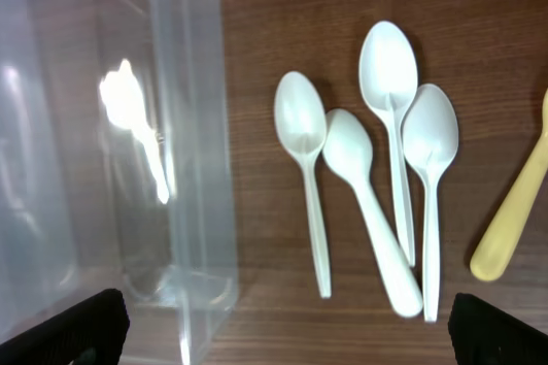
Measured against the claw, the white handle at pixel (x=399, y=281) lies right.
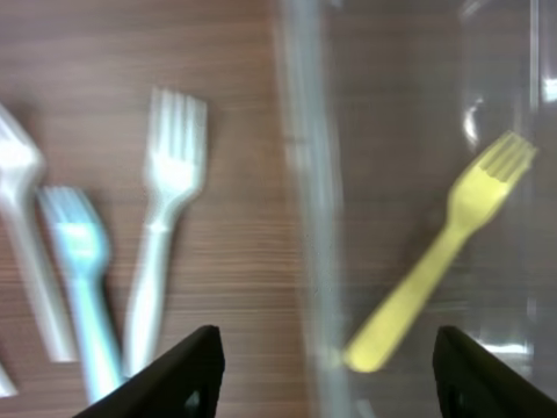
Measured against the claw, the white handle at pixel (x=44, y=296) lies left.
